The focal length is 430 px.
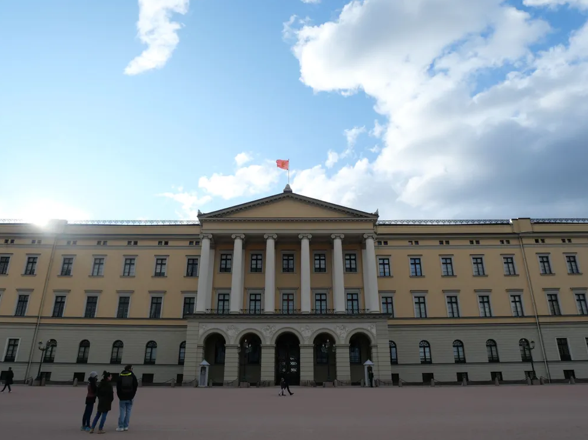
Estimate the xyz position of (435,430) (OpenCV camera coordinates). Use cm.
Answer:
(366, 547, 1120)

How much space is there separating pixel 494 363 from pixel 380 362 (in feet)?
39.3

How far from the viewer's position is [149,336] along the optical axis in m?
40.9

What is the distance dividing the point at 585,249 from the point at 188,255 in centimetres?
3994

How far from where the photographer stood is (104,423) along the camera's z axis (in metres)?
12.3

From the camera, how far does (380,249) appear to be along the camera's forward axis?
4381cm

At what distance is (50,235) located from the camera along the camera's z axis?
44287 mm

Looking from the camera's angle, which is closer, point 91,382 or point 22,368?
point 91,382

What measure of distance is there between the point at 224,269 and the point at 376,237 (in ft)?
51.0

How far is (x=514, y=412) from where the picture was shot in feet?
49.5

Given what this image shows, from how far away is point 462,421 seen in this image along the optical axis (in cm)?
1284

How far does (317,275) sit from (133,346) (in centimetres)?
1857

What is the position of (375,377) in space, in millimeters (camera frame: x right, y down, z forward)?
(6684, 13016, 35617)

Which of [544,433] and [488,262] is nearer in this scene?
[544,433]

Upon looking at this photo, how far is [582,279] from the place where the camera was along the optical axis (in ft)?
139

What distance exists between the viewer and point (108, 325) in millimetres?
41142

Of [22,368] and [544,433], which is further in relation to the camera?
[22,368]

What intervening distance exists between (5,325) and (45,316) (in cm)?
378

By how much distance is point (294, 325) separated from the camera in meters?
36.8

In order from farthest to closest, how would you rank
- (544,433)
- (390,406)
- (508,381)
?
(508,381), (390,406), (544,433)

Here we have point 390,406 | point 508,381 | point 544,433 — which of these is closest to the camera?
point 544,433

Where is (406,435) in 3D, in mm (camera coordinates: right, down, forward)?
(2710, 5216, 10423)

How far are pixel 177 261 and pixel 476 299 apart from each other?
2966cm
